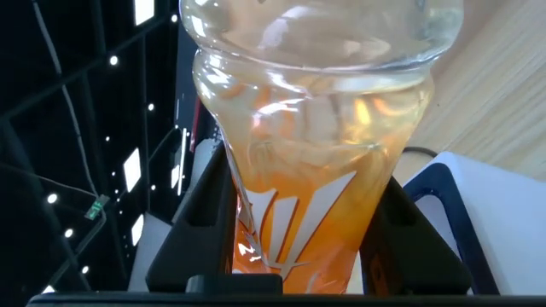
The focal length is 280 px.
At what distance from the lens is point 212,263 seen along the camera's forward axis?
2.67 inches

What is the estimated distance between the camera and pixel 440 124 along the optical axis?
269 millimetres

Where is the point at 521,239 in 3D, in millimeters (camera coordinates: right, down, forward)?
(99, 34, 108)

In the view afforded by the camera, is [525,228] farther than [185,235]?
Yes

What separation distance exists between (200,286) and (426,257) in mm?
55

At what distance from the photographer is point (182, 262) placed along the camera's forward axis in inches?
2.66

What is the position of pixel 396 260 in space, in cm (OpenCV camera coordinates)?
(3.1, 2.7, 6.8)

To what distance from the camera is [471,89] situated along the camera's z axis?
244 millimetres

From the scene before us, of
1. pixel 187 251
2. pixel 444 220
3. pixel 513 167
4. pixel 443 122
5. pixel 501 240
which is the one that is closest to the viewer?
pixel 187 251

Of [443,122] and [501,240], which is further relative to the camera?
[443,122]

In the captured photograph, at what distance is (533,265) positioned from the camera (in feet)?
0.331

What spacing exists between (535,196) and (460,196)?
42 mm

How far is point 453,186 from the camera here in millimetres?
128

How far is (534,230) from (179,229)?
139mm

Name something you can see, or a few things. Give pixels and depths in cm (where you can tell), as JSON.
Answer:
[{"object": "scanner", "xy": [486, 212], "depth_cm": 11.3}, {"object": "orange drink bottle", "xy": [310, 170]}]

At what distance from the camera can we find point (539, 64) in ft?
0.607

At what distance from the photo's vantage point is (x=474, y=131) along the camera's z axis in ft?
0.724

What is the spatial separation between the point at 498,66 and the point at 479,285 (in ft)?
0.649
